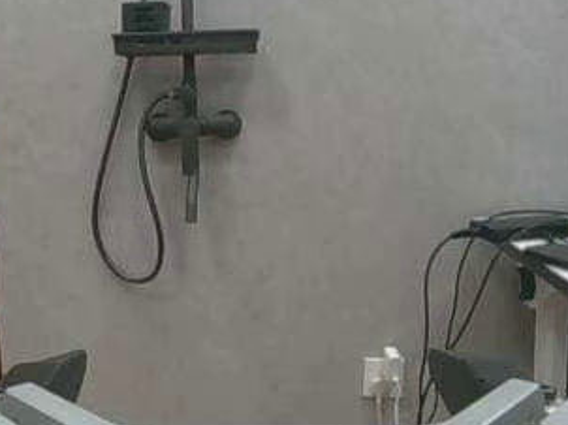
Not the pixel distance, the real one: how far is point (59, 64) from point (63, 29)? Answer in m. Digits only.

0.07

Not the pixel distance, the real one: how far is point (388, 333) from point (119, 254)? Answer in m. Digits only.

0.60

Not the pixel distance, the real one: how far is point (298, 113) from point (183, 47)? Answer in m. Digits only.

0.28

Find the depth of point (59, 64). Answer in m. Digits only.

1.50

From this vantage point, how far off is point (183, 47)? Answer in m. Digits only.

1.39

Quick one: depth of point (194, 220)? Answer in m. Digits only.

1.46

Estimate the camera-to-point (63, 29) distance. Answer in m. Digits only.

1.49

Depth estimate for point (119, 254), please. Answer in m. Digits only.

1.57

